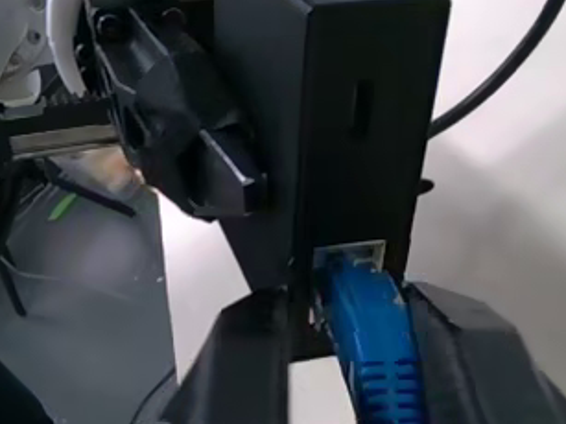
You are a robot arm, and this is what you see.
Pick the nearer of the spot at (201, 365) and the spot at (214, 194). Tell me briefly. The spot at (201, 365) is nearer.
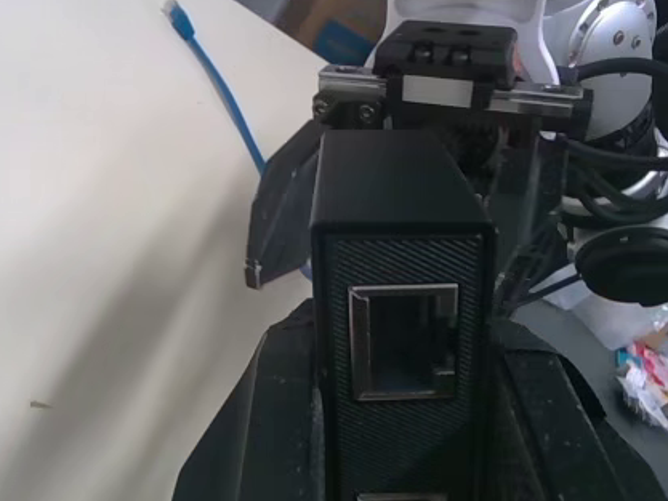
Pick the nearer of the spot at (490, 250) and the spot at (122, 386). Tell me briefly. The spot at (490, 250) is nearer.
